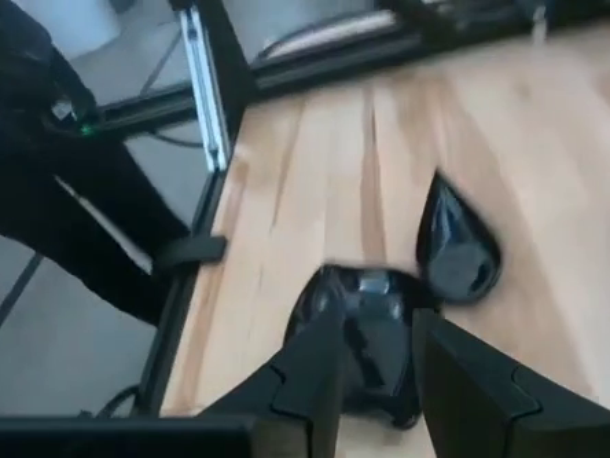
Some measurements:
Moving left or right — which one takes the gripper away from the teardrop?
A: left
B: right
A
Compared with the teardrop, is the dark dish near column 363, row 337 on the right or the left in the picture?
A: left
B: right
A
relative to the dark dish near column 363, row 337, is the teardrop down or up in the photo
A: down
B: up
B
